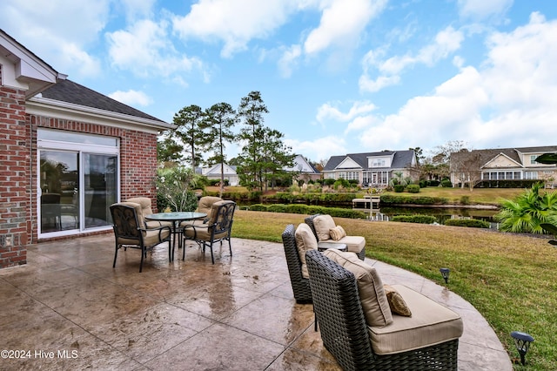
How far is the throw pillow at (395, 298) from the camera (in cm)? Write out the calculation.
Edge pixels: (384, 284), (404, 316)
True span ≈ 25.9 cm
Span in the image = √((404 - 384)² + (316 - 284)²) = 38 px
Focal length ≈ 280 px
Distance = focal length × true span / span in the image = 280 × 25.9 / 38 = 190.8 cm
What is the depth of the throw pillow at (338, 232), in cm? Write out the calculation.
Edge pixels: (330, 237), (344, 230)
True span ≈ 26.5 cm
Span in the image = √((344 - 330)² + (237 - 230)²) = 16 px
Distance = focal length × true span / span in the image = 280 × 26.5 / 16 = 463.8 cm
